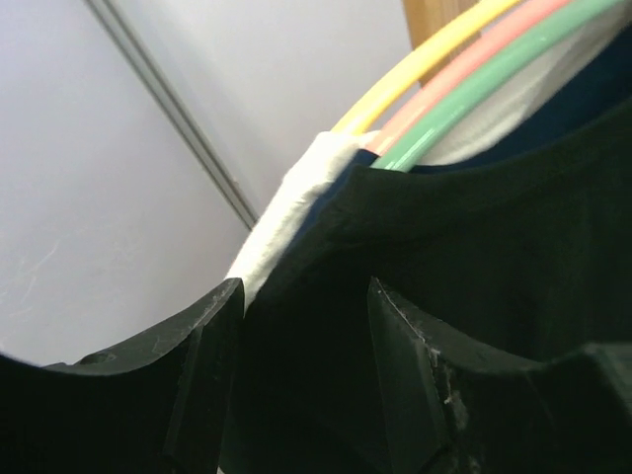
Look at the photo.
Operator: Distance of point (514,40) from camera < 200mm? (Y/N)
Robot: Y
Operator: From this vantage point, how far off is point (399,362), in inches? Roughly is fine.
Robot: 4in
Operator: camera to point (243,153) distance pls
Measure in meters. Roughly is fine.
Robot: 0.70m
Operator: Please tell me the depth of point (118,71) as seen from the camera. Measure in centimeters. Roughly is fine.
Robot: 59cm
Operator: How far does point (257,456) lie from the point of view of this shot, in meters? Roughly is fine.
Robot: 0.16m
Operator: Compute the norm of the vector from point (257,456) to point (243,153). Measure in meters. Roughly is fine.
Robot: 0.60m
